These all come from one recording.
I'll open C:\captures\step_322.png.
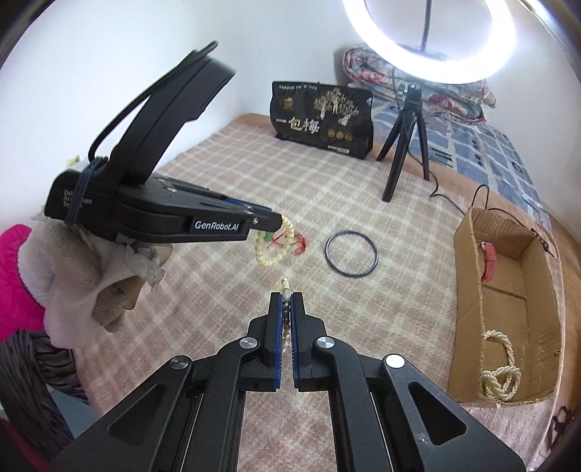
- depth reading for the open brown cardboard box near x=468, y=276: 0.19 metres
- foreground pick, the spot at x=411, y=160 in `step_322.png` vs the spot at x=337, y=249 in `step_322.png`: the spot at x=337, y=249 in `step_322.png`
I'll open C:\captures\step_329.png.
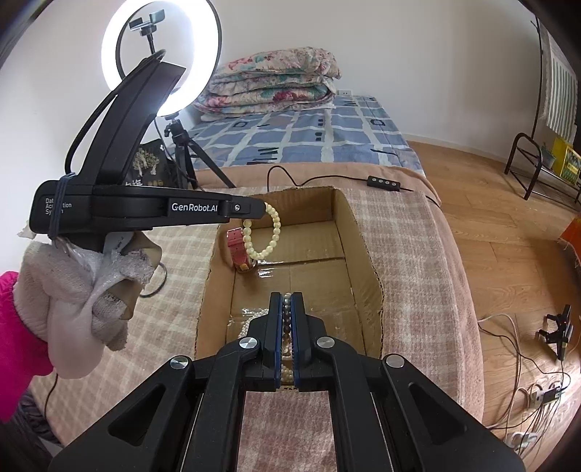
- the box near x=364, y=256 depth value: 0.23 metres
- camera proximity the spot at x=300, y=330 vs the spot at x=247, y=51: the spot at x=300, y=330
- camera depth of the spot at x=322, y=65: 0.73 metres
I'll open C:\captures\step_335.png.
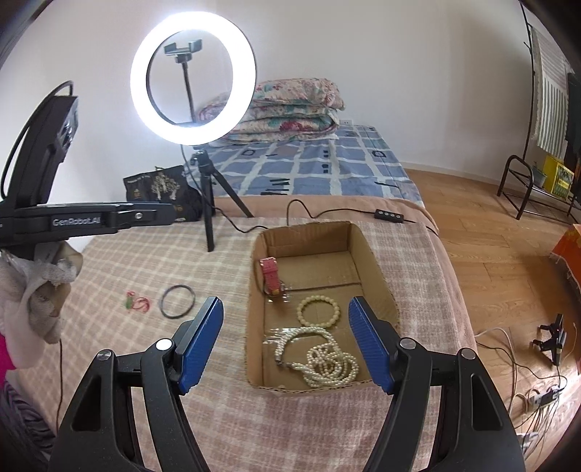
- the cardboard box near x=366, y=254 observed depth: 0.32 metres
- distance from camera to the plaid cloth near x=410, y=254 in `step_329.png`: 0.29 metres
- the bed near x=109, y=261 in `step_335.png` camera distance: 0.44 metres
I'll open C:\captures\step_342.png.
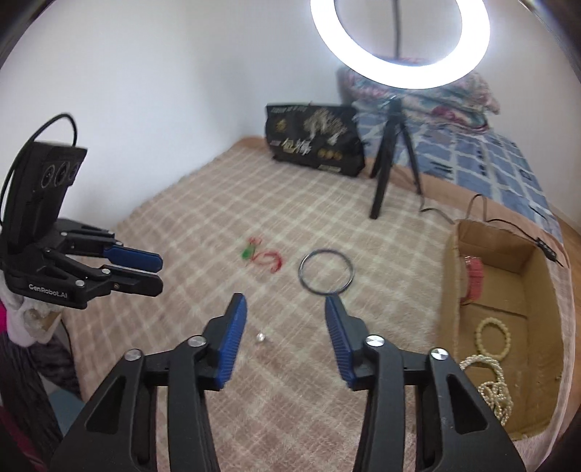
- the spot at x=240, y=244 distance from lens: 0.34 metres
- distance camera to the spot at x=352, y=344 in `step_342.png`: 0.07 metres
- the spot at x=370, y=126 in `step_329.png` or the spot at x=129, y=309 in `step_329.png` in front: the spot at x=129, y=309 in `step_329.png`
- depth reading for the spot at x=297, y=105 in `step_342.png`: 0.42 metres
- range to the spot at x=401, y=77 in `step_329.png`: 1.00 metres
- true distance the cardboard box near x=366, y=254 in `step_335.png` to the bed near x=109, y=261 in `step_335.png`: 0.59 metres
